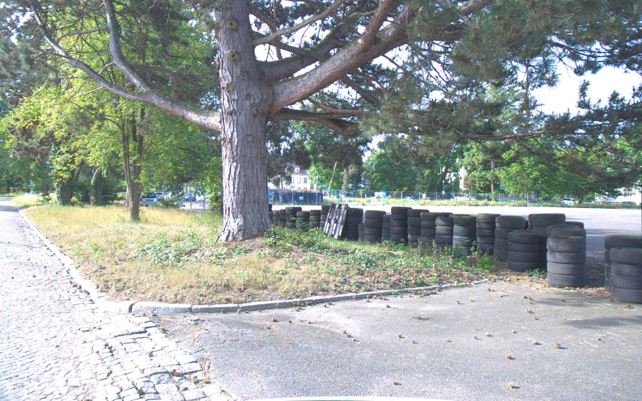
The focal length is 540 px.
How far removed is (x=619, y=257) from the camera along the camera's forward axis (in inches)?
317

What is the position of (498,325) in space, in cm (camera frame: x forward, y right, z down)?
(636, 203, 144)

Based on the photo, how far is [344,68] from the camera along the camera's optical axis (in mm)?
10144

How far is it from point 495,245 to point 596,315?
19.8 ft

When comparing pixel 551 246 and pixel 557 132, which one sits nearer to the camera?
pixel 551 246

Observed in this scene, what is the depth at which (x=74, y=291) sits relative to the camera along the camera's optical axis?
8.71 m

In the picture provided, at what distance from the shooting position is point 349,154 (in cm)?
1754

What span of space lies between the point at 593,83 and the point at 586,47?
7.05 metres

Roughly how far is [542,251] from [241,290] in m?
6.69

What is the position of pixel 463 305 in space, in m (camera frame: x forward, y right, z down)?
(7.53, 1.92, 1.44)

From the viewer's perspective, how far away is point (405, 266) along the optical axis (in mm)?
9576

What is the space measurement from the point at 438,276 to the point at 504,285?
118cm

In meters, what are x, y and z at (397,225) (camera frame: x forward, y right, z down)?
(15.63, 2.07, 0.78)

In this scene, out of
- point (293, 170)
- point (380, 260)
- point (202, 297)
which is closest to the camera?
point (202, 297)

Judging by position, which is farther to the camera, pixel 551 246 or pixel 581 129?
pixel 581 129

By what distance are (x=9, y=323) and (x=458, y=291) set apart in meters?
6.24

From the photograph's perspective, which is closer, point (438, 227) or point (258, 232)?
point (258, 232)

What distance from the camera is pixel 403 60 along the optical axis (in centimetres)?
774

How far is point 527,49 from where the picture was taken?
506 centimetres

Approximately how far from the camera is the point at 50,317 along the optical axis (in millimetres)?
6774

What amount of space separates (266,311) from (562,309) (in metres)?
3.98

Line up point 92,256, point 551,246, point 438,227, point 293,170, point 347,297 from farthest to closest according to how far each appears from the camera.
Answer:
1. point 293,170
2. point 438,227
3. point 92,256
4. point 551,246
5. point 347,297

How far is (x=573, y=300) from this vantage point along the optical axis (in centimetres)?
798
